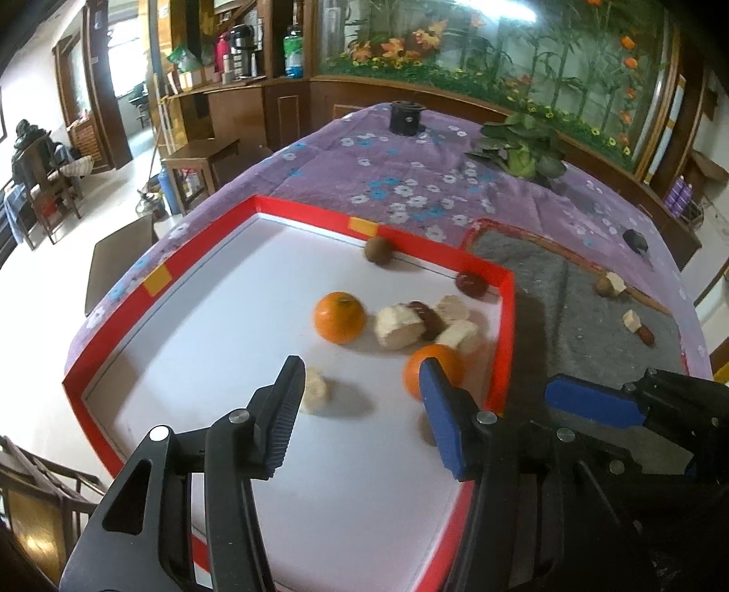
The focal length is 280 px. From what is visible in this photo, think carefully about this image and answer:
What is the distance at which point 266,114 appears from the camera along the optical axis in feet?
3.817

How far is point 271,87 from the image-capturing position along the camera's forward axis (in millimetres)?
1063

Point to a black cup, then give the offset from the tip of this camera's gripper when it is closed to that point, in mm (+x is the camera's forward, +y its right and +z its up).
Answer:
(405, 116), offset (310, 83, 372)

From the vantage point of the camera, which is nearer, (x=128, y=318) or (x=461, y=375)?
(x=461, y=375)

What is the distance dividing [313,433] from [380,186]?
29.0 centimetres

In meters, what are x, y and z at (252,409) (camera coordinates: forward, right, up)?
(0.081, -0.035, -0.036)

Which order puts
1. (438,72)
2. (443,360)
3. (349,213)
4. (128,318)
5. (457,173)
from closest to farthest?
(443,360) → (128,318) → (349,213) → (457,173) → (438,72)

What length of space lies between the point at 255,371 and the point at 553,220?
1.362 ft

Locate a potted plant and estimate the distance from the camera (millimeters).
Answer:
(524, 150), 355 millimeters

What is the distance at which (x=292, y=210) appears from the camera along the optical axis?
0.257 m

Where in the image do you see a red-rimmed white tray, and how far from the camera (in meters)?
(428, 255), 0.229 meters

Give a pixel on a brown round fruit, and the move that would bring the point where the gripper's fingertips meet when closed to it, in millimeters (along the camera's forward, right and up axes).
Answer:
(378, 250), offset (93, 14, 73)

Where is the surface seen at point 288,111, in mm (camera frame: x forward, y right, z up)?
(1197, -379, 972)

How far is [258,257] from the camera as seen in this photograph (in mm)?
233

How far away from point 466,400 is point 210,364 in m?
0.156

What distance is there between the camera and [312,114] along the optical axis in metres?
1.249

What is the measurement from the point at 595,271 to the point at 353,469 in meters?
0.344

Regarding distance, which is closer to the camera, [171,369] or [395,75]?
[171,369]

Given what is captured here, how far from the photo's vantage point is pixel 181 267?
206 mm

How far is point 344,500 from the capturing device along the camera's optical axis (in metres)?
0.117

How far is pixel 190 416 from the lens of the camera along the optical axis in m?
0.137

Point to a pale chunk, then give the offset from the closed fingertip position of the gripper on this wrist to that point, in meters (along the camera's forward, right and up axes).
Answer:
(314, 395), offset (0.008, -0.024, -0.016)
